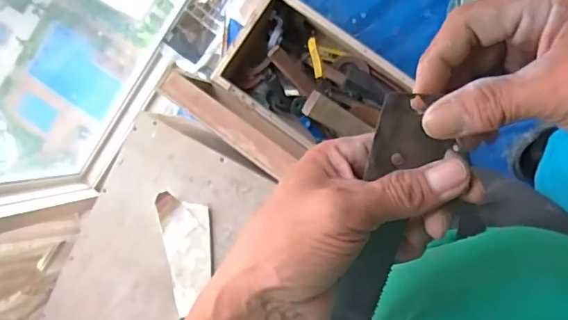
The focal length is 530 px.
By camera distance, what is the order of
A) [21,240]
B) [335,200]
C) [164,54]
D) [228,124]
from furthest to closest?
1. [164,54]
2. [21,240]
3. [228,124]
4. [335,200]

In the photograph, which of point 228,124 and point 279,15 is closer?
point 228,124

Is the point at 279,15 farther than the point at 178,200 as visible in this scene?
Yes

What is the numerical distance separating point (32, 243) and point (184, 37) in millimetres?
648

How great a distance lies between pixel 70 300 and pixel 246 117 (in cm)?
55.7

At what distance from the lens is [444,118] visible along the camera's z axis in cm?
26.8

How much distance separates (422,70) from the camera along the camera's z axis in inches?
10.94

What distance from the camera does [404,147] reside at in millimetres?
285

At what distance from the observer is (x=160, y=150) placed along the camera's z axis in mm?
1054

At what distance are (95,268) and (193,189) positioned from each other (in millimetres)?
258

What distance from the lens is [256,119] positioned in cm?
128.5

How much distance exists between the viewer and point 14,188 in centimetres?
120.8

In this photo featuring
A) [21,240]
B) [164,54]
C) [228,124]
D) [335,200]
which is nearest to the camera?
[335,200]

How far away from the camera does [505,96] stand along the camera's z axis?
0.25 metres

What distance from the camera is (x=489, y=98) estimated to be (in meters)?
0.26

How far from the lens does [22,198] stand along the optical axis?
122.7cm

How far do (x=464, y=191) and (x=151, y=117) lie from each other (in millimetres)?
873

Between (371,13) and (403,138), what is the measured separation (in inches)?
45.54

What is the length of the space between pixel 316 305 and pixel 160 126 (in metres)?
0.82

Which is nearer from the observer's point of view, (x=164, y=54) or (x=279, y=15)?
(x=279, y=15)

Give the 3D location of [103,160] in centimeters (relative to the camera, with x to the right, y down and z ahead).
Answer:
(-50.8, 0.1, 148.6)

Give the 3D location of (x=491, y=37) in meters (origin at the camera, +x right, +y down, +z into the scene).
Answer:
(0.106, -0.063, 0.269)

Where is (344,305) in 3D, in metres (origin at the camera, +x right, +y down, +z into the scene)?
(0.036, 0.086, 0.313)
